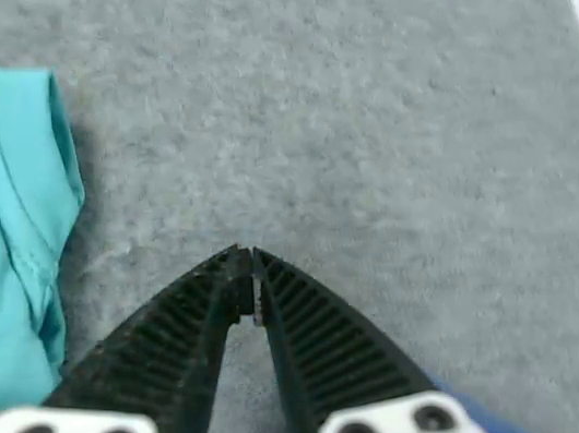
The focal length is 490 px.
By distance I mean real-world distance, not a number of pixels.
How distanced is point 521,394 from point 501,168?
0.13 m

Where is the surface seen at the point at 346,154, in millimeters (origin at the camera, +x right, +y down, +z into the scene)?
(30, -32, 254)

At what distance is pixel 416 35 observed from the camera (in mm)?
307

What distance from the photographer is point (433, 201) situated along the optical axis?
26.5 cm

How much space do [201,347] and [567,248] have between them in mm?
267

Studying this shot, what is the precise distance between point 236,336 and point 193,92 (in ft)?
0.37

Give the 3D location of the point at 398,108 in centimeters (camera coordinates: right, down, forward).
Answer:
(6.2, -6.1, 27.9)

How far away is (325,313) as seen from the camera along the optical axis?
0.11m

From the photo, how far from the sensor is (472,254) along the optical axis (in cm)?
26.3

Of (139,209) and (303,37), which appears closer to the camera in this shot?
(139,209)

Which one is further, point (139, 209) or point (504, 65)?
point (504, 65)

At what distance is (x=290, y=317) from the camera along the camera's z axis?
0.11m

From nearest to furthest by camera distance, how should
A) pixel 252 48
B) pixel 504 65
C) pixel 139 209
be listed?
pixel 139 209 → pixel 252 48 → pixel 504 65

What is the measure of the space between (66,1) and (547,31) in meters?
0.33

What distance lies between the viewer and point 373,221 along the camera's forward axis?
24.5cm

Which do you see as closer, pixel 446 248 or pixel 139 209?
pixel 139 209

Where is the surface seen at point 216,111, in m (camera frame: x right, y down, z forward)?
(-0.034, -0.049, 0.232)

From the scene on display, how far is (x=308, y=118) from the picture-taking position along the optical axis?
0.25m

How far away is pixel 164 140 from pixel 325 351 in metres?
0.15

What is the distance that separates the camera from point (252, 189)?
8.88 inches

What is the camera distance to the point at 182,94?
228 mm

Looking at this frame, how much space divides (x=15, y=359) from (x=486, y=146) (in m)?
0.26

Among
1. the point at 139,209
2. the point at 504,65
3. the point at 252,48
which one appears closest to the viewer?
the point at 139,209
